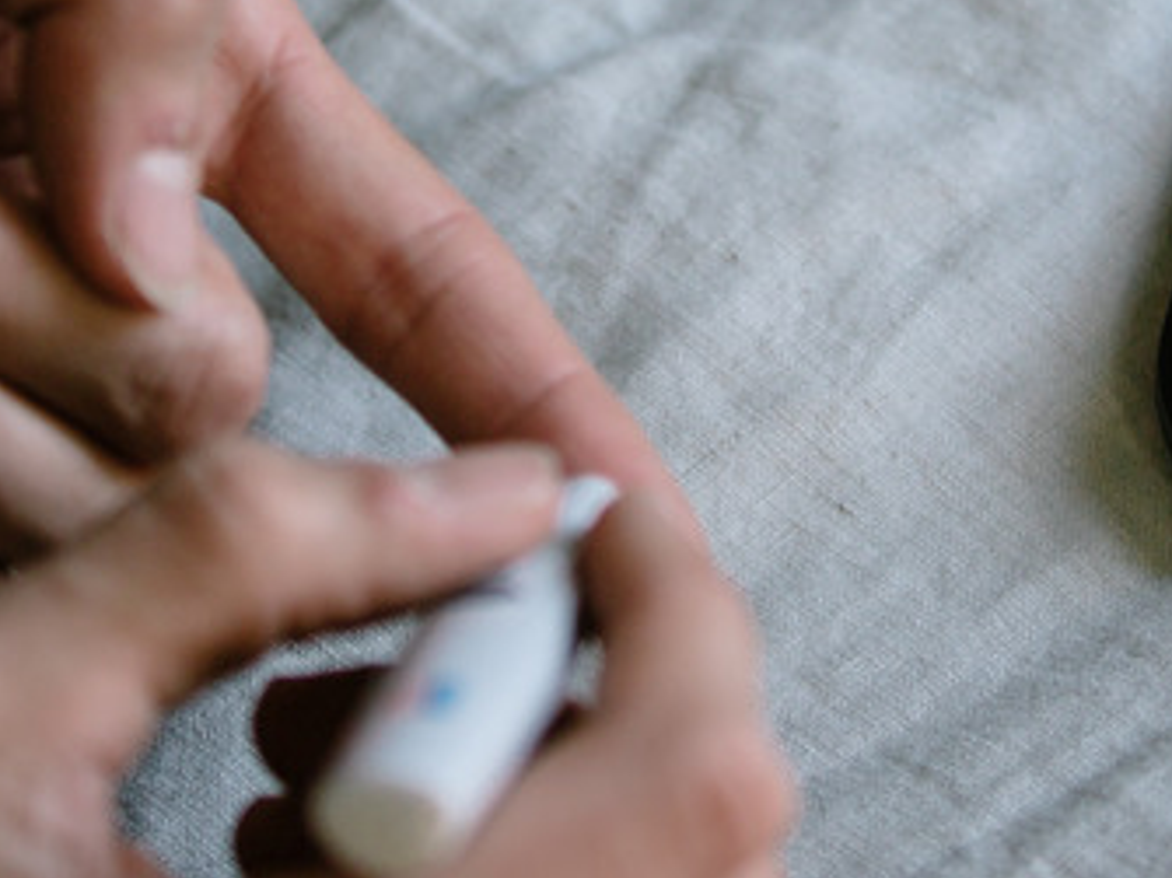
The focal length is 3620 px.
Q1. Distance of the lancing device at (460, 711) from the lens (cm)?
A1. About 35.9 centimeters

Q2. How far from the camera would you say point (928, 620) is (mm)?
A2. About 477 millimeters

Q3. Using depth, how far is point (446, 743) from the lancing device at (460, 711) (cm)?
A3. About 0.5 centimeters

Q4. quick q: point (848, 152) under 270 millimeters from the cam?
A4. No

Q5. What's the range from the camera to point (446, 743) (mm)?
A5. About 355 millimeters

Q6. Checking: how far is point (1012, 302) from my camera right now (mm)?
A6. About 509 millimeters

